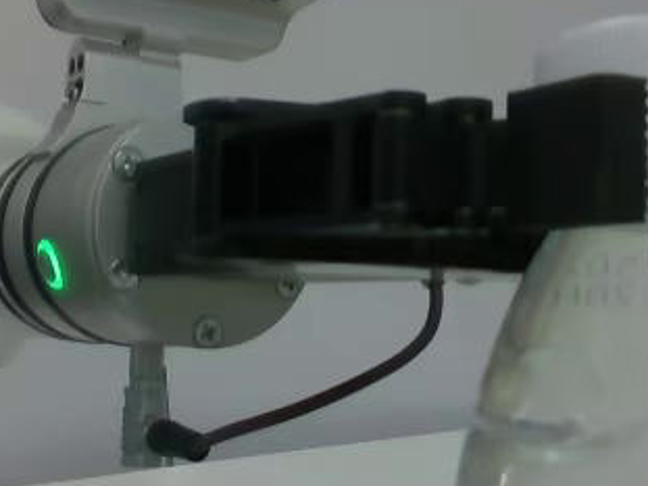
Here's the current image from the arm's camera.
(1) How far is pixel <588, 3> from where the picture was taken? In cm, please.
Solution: about 75.9 cm
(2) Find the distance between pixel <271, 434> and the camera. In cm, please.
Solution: about 78.5 cm
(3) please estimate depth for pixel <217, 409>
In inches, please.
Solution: about 30.9 in
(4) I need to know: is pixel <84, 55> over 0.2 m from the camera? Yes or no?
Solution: yes
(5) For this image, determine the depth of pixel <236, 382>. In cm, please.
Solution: about 78.2 cm
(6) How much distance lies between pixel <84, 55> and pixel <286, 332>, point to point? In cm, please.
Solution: about 48.9 cm
